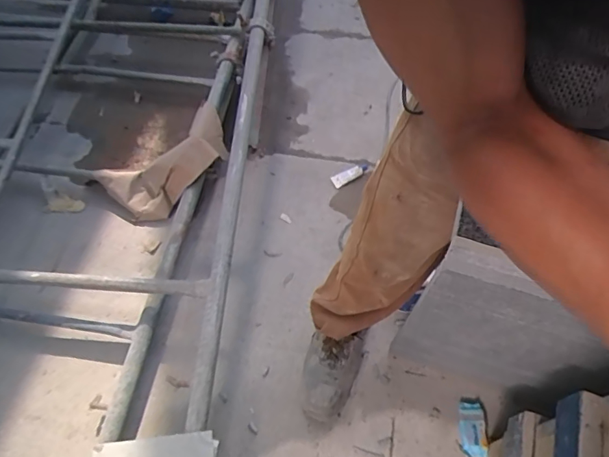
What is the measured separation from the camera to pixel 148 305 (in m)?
1.087

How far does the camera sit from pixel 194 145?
1.180 m

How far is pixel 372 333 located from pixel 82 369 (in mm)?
678

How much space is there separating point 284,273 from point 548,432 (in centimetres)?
66.6

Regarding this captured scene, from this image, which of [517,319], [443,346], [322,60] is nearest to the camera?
[517,319]

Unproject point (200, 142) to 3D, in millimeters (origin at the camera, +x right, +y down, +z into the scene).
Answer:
(-261, -216, 1171)

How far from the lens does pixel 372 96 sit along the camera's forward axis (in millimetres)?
1453

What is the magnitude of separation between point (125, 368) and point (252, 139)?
2.070ft

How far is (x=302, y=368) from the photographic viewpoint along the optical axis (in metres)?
1.063

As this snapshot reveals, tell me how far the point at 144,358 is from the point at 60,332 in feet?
0.830

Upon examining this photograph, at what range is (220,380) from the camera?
3.494 ft

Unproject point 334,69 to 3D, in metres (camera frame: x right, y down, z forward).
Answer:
(0.098, -0.515, 1.505)

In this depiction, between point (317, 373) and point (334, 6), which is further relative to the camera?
point (334, 6)

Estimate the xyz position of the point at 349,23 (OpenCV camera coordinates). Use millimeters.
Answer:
(157, -711, 1616)

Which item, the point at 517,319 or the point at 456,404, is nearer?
the point at 517,319

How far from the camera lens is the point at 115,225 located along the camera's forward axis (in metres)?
1.281

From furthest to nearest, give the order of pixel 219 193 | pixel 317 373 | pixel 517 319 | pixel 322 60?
pixel 322 60 > pixel 219 193 > pixel 317 373 > pixel 517 319

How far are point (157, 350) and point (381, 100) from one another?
96.6cm

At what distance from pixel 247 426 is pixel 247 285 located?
32.8 centimetres

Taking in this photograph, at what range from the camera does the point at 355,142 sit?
1.390m

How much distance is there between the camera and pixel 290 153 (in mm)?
1373

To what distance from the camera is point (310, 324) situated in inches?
43.50
